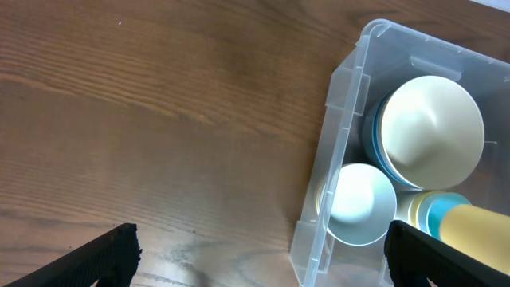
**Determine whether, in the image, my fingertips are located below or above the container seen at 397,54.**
Below

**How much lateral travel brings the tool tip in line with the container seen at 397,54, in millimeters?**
Right 214 mm

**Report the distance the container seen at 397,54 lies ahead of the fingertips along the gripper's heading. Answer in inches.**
Roughly 13.3 in

